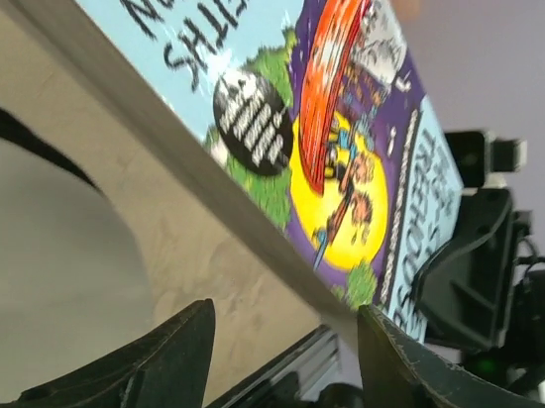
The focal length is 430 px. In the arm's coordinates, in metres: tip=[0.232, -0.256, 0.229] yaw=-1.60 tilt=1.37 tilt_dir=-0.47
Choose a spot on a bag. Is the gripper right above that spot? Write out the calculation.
Bag: pixel (16, 296)
Going straight down, the gripper lands at: (49, 318)
Offset right in the picture ≈ -0.016 m
Offset up in the picture ≈ 0.009 m
Picture right, in the arm's axes = (cos(yaw), sin(yaw)) = (cos(-1.60), sin(-1.60)) = (-0.029, -1.000)
Picture up, in the arm's axes = (-sin(yaw), cos(yaw)) = (1.000, -0.029)
Move = offset right × picture right + offset up × picture up = -0.016 × (-0.029, -1.000) + 0.009 × (1.000, -0.029) = (0.009, 0.016) m
New position = tip + move = (0.232, -0.256) + (0.009, 0.016) = (0.241, -0.240) m
Distance to move = √(0.009² + 0.016²) = 0.018 m
Lined up (within 0.02 m)? 0.018 < 0.02, so yes
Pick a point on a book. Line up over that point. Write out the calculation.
Book: pixel (284, 79)
Going straight down, the gripper lands at: (49, 318)
Offset right in the picture ≈ -0.035 m (as if seen from straight overhead; perspective puts the point's pixel right of the landing spot)
Offset up in the picture ≈ 0.065 m
Picture right, in the arm's axes = (cos(yaw), sin(yaw)) = (cos(-1.60), sin(-1.60)) = (-0.029, -1.000)
Picture up, in the arm's axes = (-sin(yaw), cos(yaw)) = (1.000, -0.029)
Move = offset right × picture right + offset up × picture up = -0.035 × (-0.029, -1.000) + 0.065 × (1.000, -0.029) = (0.066, 0.033) m
New position = tip + move = (0.232, -0.256) + (0.066, 0.033) = (0.298, -0.223) m
Distance to move = √(0.066² + 0.033²) = 0.074 m
Lined up before the move (within 0.02 m)? 0.074 ≥ 0.02, so no
